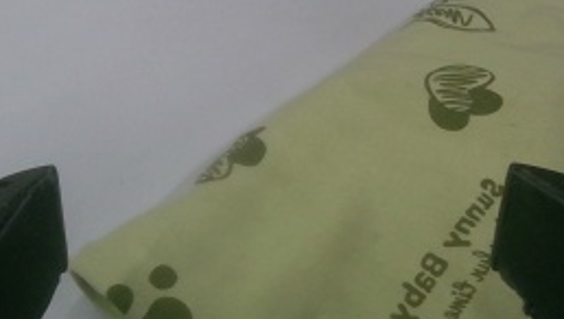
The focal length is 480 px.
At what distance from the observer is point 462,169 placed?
150 millimetres

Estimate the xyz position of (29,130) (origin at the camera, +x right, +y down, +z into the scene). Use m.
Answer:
(-0.103, -0.012, 0.183)

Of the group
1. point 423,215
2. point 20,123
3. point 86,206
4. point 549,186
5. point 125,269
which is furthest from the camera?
point 20,123

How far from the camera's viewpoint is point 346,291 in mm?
128

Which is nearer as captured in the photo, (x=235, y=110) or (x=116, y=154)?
(x=116, y=154)

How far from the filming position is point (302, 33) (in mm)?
262

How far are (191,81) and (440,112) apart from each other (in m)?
0.11

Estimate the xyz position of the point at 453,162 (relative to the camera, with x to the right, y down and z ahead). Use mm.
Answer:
(52, 1, 152)

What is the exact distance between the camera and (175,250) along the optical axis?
0.409 ft

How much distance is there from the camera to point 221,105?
0.21 m

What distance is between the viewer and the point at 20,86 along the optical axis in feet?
0.66

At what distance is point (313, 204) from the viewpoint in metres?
0.14

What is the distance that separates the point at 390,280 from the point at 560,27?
153mm

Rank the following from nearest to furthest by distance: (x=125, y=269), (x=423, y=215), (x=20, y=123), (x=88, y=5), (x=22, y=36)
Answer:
(x=125, y=269) → (x=423, y=215) → (x=20, y=123) → (x=22, y=36) → (x=88, y=5)

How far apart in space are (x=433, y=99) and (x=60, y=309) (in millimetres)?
138

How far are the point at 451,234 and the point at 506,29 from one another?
0.11m

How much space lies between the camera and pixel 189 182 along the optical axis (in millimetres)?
178

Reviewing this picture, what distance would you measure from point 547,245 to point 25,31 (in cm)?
24.1

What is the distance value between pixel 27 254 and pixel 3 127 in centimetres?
13.2

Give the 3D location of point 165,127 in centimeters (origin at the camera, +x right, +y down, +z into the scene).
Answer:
(-5.0, -1.3, 19.6)

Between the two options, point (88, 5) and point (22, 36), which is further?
point (88, 5)

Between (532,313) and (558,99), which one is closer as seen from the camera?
(532,313)

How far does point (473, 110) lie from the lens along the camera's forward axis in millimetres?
165
